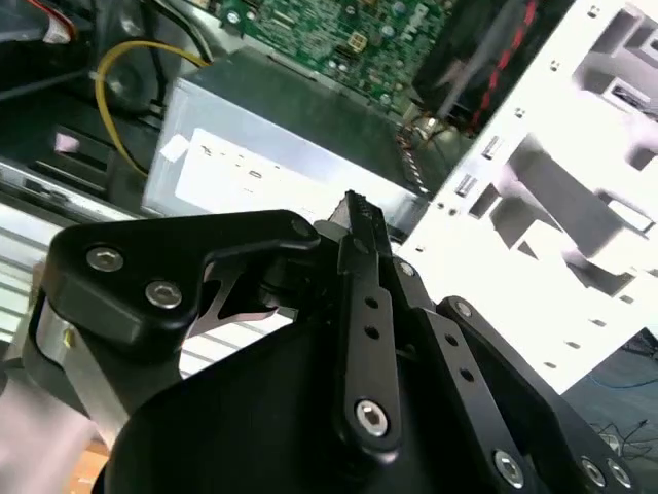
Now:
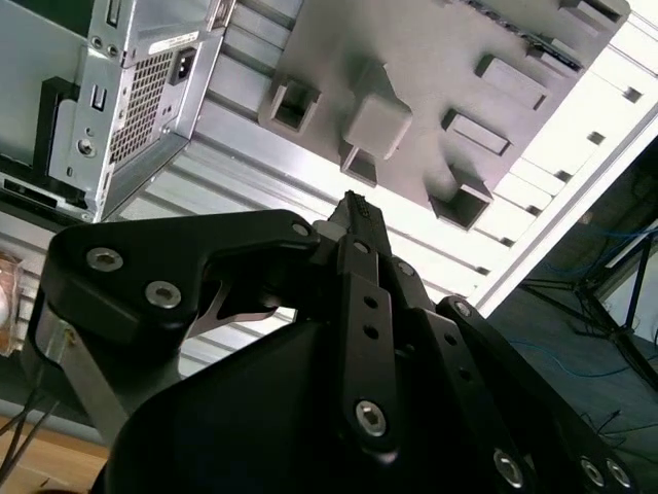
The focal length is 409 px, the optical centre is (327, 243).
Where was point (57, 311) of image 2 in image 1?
on the gripper
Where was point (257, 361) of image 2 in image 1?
on the gripper
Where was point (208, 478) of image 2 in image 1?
on the gripper
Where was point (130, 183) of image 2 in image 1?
hidden
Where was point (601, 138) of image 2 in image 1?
out of view
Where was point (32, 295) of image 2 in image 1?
hidden
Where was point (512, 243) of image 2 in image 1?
[633, 301]
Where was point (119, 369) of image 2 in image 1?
on the gripper
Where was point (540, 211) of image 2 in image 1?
out of view
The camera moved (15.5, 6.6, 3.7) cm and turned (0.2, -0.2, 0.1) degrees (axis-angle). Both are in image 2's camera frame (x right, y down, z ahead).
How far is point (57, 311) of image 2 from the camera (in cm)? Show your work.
In image 1: it moves with the camera, so can't triangulate
Depth ≈ 7.6 cm
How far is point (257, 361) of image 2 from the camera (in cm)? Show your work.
In image 1: it moves with the camera, so can't triangulate
Depth ≈ 7.5 cm
